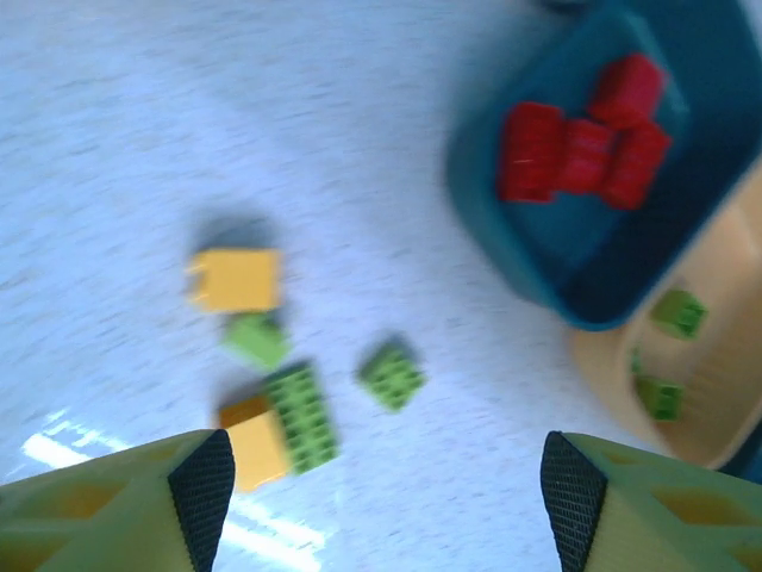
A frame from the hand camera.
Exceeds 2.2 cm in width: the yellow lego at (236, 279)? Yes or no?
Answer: Yes
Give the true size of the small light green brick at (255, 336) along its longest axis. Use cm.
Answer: 3.5 cm
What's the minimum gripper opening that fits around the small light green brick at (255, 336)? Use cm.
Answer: 2.5 cm
